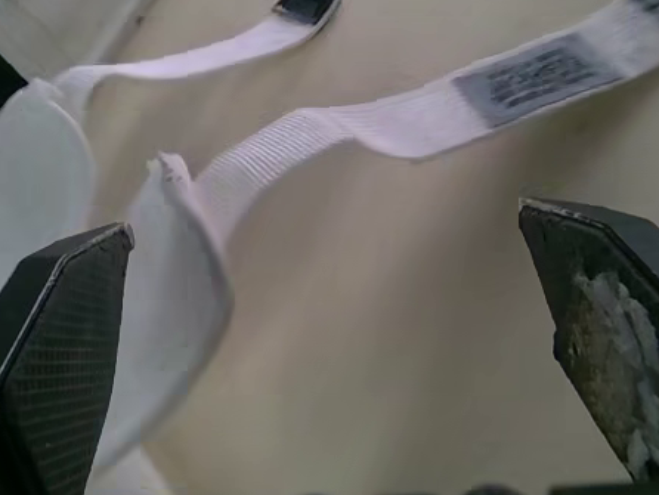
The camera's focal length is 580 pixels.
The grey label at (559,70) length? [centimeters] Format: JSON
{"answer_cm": 3.6}
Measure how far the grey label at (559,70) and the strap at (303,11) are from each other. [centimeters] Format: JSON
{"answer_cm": 9.7}
